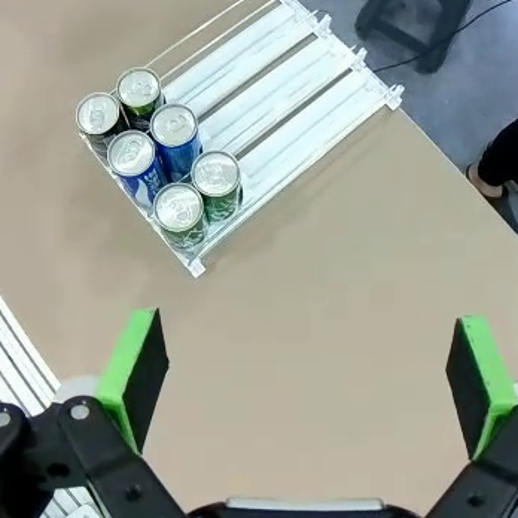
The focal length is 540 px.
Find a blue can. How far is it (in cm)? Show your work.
Location: (174, 133)
Opposite edges: (158, 148), (197, 132)
Size in the image = sqrt((197 - 158)^2 + (148 - 132)^2) = 42 px
True size: about 4.5 cm
Distance from the camera = focal length * true size / size in the image = 540 * 4.5 / 42 = 57.9 cm
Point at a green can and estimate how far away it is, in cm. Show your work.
Location: (215, 174)
Opposite edges: (199, 190), (239, 180)
Size in the image = sqrt((239 - 199)^2 + (190 - 180)^2) = 41 px
True size: about 4.3 cm
Distance from the camera = focal length * true size / size in the image = 540 * 4.3 / 41 = 56.6 cm
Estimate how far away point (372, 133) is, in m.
0.739
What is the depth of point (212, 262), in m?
0.663
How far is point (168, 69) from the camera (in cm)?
74.0
